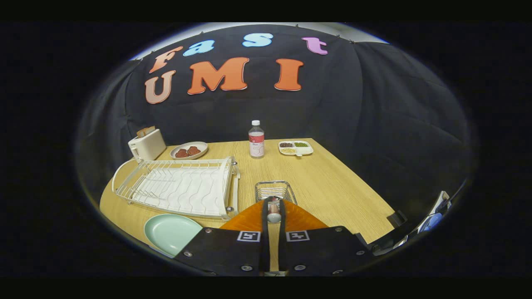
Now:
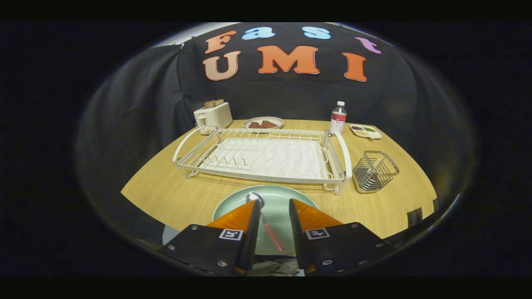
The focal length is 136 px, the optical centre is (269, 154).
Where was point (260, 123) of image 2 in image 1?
[187, 149]
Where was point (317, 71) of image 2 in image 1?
[245, 86]
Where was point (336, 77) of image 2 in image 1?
[266, 89]
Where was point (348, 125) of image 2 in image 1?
[277, 142]
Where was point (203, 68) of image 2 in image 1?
[144, 90]
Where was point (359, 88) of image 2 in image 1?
[291, 99]
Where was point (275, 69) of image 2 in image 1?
[203, 89]
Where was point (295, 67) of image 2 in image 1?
[222, 84]
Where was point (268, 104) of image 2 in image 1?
[198, 126]
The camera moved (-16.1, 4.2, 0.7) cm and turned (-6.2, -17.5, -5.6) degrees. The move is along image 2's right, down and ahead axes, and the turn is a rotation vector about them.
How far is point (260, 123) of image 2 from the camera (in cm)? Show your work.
Match in image 1: (187, 149)
Lens distortion: too large to triangulate
Depth by eye ≈ 71.9 cm
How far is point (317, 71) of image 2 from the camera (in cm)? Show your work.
Match in image 1: (245, 86)
Lens distortion: too large to triangulate
Depth by eye ≈ 57.5 cm
